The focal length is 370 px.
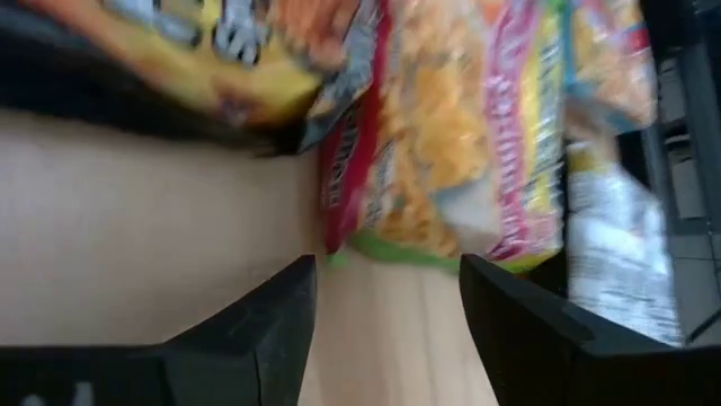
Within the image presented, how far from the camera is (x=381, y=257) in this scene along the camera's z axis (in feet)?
0.433

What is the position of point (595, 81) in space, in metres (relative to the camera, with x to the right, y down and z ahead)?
(0.134, -0.070, 0.203)

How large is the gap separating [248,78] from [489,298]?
0.079 meters

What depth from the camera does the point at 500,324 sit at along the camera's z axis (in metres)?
0.082

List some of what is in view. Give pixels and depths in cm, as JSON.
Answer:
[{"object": "brown packet", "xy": [225, 56], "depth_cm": 8.5}]

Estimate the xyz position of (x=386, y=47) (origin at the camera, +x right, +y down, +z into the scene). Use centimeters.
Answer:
(0.9, -4.6, 10.6)

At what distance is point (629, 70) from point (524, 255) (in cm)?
16.7

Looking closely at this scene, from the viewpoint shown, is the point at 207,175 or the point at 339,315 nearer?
the point at 207,175

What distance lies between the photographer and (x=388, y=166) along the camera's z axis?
0.341 feet

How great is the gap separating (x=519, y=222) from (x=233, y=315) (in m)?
0.111

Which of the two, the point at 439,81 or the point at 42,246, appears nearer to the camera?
the point at 42,246

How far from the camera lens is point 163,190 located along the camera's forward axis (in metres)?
0.097

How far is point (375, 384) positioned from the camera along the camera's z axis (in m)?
0.132

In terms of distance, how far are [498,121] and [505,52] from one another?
0.095 feet

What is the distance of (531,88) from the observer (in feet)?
0.466

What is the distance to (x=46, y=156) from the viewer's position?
0.273ft

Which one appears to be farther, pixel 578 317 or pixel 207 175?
pixel 207 175

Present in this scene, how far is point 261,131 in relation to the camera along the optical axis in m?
0.099
